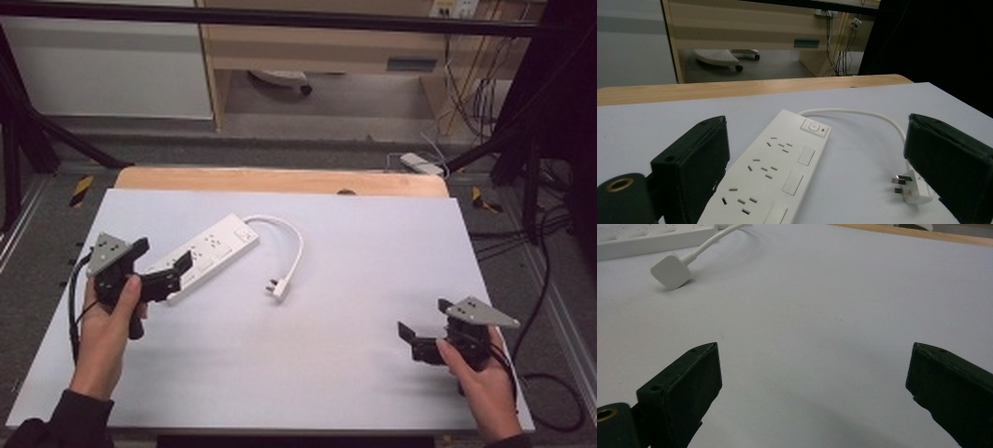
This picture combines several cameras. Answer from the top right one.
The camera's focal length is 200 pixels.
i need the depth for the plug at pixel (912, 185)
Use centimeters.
24.1 centimeters
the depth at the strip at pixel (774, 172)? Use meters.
0.227 meters
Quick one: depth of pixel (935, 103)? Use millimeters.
501 millimeters
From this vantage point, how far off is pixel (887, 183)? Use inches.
10.7 inches
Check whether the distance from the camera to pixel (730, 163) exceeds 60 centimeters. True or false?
False
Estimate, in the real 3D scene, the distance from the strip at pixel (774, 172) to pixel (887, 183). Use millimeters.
156 millimeters
